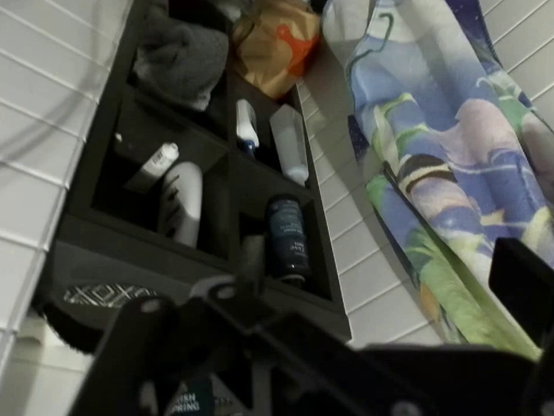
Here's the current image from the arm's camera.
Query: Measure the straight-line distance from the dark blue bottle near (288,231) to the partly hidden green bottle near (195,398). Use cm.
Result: Roughly 31.8 cm.
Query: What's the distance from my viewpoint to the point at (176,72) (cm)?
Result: The point at (176,72) sits about 78.2 cm away.
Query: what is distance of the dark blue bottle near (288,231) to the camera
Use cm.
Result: It's roughly 78.3 cm from the lens.
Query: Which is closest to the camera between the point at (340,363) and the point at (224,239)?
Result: The closer one is the point at (340,363).
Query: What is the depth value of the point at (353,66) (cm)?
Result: 64.7 cm.
